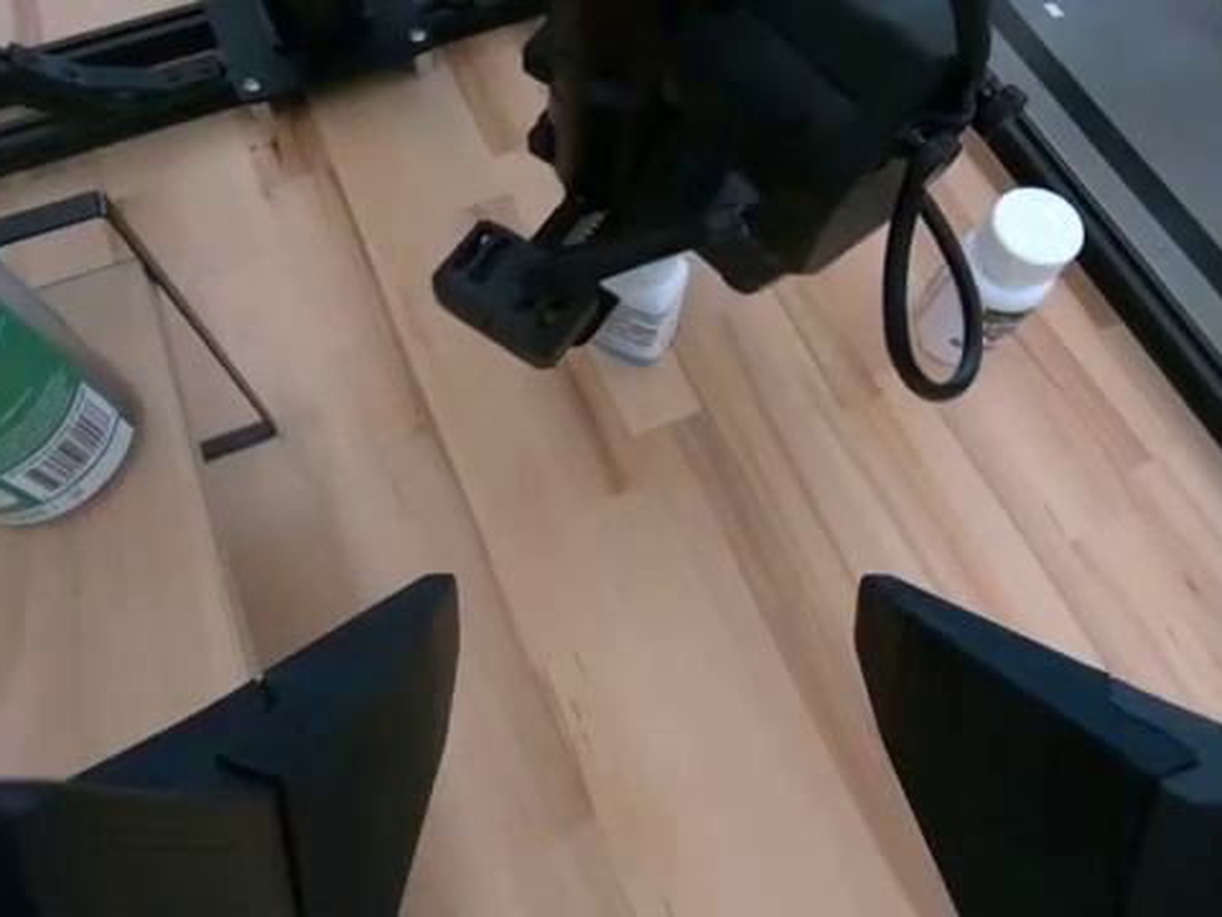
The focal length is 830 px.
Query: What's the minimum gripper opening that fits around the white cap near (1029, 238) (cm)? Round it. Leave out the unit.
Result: 5
